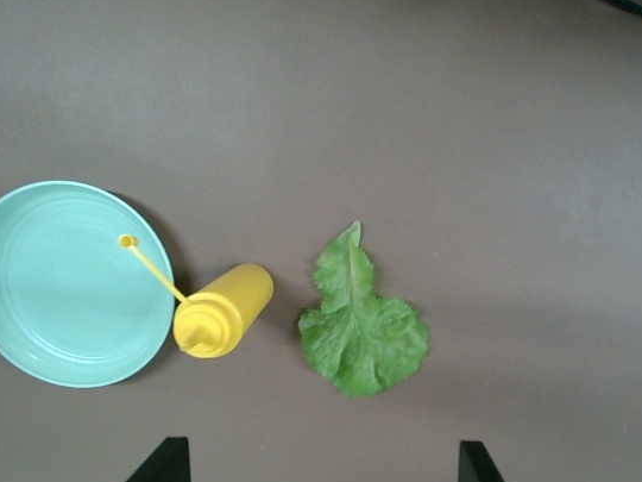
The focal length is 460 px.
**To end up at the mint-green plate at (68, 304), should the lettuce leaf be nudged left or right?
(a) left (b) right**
a

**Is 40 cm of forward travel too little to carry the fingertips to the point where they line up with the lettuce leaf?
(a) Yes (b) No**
b

